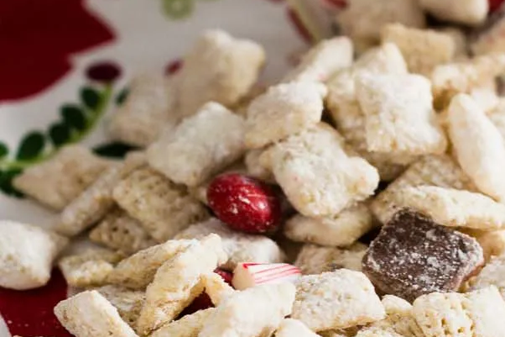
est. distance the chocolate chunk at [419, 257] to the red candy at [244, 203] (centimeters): 3.5
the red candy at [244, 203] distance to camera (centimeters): 36.8
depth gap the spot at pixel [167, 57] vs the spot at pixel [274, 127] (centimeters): 6.7
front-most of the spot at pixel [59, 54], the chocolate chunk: chocolate chunk
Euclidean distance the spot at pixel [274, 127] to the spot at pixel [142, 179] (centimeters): 2.8
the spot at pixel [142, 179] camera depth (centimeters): 38.2
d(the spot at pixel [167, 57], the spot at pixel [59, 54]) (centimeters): 2.4
